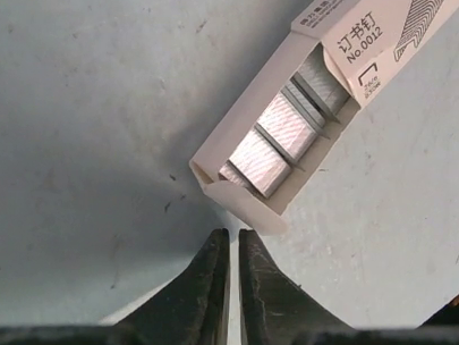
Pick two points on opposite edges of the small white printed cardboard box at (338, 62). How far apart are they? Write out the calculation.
True size ~ 3.3 cm
Edges: (291, 25), (377, 93)
Size in the image = sqrt((377 - 291)**2 + (93 - 25)**2) = 110 px
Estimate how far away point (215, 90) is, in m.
0.135
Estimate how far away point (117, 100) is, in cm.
12.0
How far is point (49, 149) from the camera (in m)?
0.115
